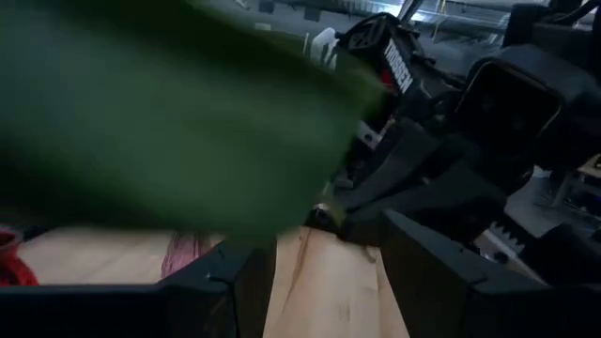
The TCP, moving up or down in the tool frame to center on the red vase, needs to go 0.133 metres down.
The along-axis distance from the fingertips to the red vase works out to 0.135 metres.
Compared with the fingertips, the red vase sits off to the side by 0.278 metres left.
